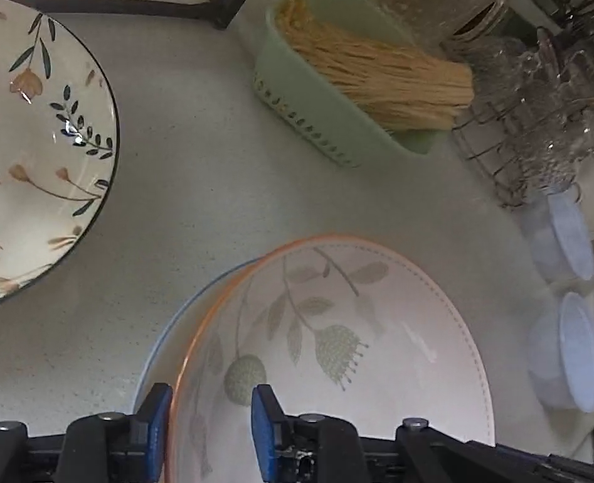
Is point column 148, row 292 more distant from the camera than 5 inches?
yep
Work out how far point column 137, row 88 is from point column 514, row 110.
about 14.0 inches
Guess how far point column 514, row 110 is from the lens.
about 16.8 inches
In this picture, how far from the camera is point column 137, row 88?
about 10.3 inches
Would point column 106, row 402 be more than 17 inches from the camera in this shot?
nope
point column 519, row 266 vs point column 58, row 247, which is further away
point column 519, row 266
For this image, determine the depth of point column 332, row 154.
about 12.7 inches
